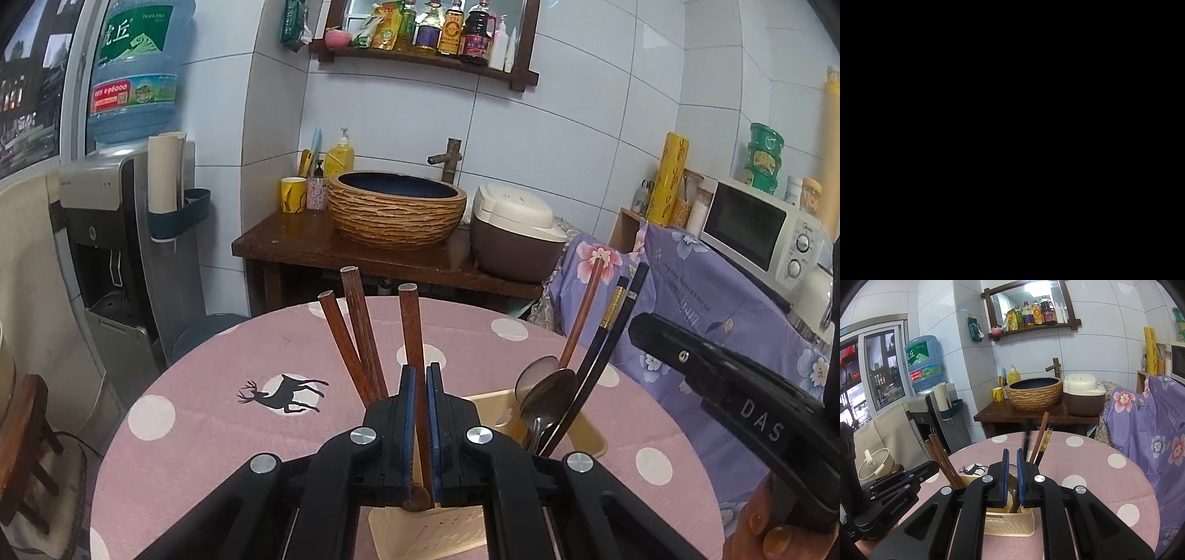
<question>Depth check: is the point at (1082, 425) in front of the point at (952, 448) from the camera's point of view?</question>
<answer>yes</answer>
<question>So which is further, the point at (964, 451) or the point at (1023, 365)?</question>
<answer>the point at (1023, 365)</answer>
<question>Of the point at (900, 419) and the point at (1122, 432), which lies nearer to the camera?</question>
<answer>the point at (1122, 432)</answer>
